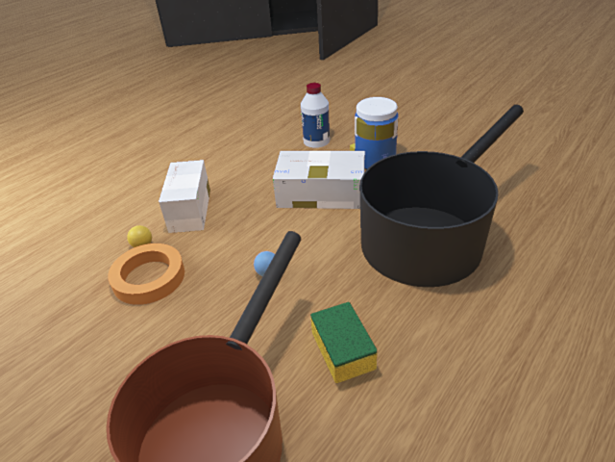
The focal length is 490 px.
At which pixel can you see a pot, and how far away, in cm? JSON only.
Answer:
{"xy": [204, 394], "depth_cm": 60.4}

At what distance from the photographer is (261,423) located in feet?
1.87

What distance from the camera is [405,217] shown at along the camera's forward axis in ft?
2.78

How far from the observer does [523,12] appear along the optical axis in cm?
166.7

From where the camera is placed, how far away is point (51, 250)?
844mm

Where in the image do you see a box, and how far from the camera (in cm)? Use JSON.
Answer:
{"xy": [318, 179], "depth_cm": 84.8}

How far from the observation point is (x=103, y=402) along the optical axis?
23.95 inches

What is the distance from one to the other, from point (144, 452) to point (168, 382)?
0.08 metres

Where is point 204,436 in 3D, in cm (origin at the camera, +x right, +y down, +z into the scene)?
(-11.9, 23.6, 56.2)

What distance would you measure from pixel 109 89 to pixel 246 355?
1.10m

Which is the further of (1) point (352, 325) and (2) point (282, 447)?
(1) point (352, 325)

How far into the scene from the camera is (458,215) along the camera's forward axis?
0.83m

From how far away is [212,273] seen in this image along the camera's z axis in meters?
0.77

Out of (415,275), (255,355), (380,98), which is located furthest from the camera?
(380,98)

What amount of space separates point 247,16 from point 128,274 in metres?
1.11

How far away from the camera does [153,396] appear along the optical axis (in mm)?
568

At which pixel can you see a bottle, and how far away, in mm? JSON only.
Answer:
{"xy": [315, 116], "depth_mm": 1011}

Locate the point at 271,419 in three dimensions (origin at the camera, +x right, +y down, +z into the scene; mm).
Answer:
(-35, 183, 475)

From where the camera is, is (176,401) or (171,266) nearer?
(176,401)

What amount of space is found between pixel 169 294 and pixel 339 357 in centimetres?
29.9

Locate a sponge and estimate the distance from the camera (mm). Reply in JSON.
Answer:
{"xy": [343, 342], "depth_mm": 607}
